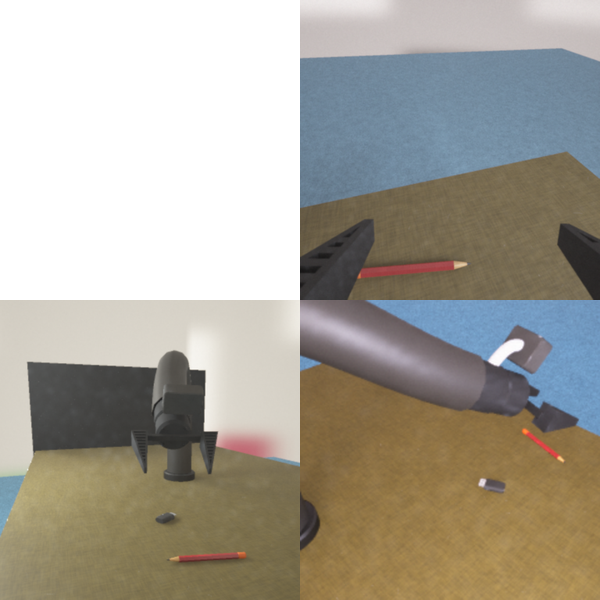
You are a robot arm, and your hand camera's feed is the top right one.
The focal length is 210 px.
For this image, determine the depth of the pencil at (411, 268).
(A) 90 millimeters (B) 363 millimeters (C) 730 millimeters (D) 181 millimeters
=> D
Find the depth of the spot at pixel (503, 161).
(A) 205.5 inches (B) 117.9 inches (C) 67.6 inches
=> C
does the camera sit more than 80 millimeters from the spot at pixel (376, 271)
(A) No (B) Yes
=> B
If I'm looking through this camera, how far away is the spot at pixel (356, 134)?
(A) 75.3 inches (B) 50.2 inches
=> A
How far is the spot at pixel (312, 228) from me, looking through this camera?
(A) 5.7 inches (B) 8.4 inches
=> B
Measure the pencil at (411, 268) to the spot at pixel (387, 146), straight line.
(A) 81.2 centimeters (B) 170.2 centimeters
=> B
